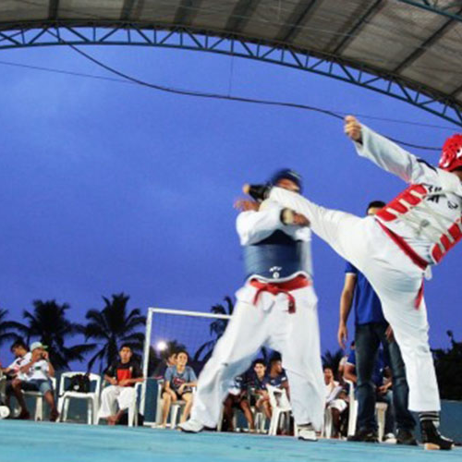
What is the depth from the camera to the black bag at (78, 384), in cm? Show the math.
Opposite edges: (65, 388), (90, 388)
Real size parallel to the image plane ≈ 33.8 cm
Apparent size = 90 - 65 = 25 px
Focal length ≈ 840 px
Distance from the camera = focal length · real size / apparent size = 840 · 33.8 / 25 = 1135.7 cm
